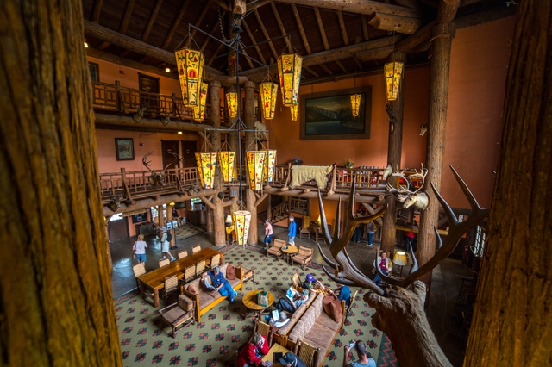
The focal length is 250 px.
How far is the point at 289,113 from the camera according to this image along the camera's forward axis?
13.4 metres

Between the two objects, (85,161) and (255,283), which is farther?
(255,283)

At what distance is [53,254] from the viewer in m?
0.54

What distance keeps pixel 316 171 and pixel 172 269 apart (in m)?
6.20

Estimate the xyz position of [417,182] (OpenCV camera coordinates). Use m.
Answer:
(5.20, -0.05, 9.03)

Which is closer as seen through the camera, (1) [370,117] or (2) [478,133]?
(2) [478,133]

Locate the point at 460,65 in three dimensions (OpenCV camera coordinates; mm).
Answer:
(5509, -3548, 7371)

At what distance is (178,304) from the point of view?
22.4 feet

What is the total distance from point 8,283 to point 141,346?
717cm

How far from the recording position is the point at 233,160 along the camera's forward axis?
250 inches

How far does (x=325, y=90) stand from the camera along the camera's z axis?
12.1m

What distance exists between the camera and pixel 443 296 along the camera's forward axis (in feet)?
25.9

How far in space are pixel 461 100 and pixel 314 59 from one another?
16.8ft

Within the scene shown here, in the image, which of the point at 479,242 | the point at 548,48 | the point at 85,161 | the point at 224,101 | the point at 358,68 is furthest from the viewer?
the point at 224,101

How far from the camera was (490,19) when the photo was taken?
6723 millimetres

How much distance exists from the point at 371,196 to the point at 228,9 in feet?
24.9

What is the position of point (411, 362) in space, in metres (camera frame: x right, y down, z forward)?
(1.22, 1.61, 2.21)

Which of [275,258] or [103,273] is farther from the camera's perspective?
[275,258]

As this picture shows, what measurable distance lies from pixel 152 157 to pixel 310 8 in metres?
9.63

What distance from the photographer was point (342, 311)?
634 centimetres

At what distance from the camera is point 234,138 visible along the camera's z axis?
1152cm

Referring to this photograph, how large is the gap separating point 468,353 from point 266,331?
5293mm

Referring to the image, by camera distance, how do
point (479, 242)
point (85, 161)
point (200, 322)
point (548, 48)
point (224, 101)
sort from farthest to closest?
point (224, 101)
point (479, 242)
point (200, 322)
point (548, 48)
point (85, 161)
